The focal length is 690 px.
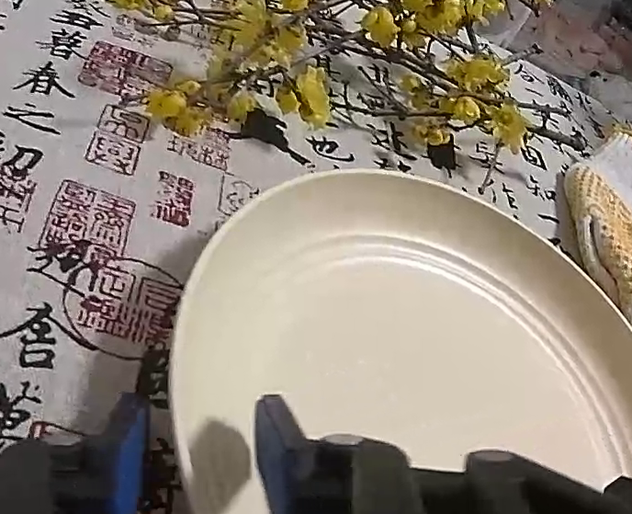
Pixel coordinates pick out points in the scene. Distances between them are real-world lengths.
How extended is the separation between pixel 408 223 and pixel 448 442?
0.268 ft

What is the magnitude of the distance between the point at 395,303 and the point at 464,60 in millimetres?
144

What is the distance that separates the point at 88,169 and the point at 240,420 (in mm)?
106

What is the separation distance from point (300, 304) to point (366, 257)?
38 millimetres

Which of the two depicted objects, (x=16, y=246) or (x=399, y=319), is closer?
(x=16, y=246)

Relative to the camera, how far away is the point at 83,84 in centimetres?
25.0

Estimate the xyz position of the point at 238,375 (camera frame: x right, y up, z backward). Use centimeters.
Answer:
(-2.0, -3.1, -17.8)

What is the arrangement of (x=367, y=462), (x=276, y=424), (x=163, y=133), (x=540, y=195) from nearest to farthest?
(x=367, y=462)
(x=276, y=424)
(x=163, y=133)
(x=540, y=195)

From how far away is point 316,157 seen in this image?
285 mm

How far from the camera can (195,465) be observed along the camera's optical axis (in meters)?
0.14

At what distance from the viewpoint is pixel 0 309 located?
0.17 m

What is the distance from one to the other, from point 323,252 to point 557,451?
107 mm

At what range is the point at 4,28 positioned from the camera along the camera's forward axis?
0.827 feet

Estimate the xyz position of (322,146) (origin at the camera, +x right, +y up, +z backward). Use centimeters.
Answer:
(0.3, 4.7, -29.2)

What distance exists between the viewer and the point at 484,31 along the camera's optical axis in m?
1.06

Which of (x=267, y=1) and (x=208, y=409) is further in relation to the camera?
(x=267, y=1)

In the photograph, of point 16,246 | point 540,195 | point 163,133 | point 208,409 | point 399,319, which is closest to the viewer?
point 208,409

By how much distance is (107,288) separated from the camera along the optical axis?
19.6cm

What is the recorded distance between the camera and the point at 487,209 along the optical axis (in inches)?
10.05

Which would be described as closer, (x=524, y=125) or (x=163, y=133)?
(x=163, y=133)

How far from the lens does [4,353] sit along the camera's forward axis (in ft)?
0.55

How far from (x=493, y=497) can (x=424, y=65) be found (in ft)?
0.88

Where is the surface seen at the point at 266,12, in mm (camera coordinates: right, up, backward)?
(-17, 94, -254)
